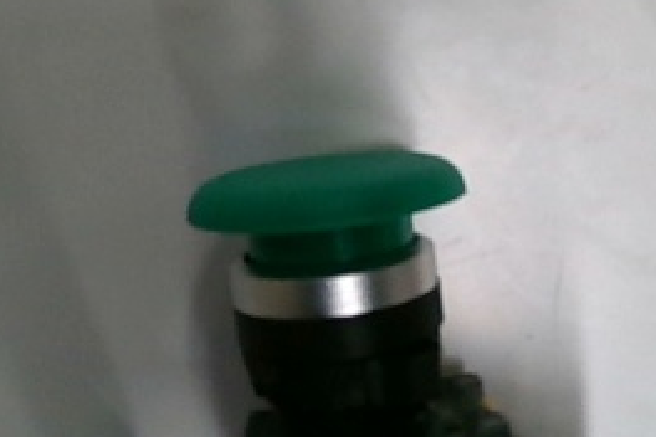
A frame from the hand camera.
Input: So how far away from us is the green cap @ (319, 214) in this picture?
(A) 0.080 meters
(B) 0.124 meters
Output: B
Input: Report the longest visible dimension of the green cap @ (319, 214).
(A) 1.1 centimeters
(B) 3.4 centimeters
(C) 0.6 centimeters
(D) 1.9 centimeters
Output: B
